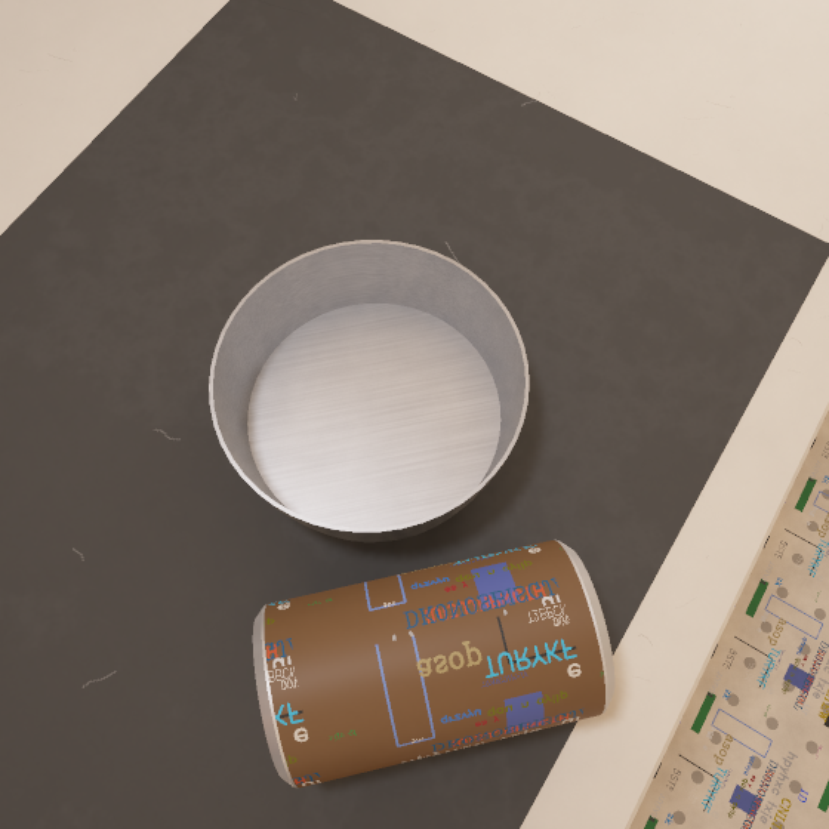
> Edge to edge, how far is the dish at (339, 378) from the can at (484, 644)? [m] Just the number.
0.016
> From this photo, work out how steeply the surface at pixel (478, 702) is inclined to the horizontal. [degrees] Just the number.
37
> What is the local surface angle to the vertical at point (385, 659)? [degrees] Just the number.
90
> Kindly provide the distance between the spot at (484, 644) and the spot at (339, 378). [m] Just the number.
0.155
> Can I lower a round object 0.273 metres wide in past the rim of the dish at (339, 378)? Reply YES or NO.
NO
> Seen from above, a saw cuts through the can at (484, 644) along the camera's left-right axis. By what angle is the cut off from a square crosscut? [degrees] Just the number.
78
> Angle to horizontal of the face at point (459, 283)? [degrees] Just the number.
83
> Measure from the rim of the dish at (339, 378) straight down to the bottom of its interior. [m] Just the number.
0.043
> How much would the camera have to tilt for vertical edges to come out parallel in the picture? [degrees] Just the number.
68
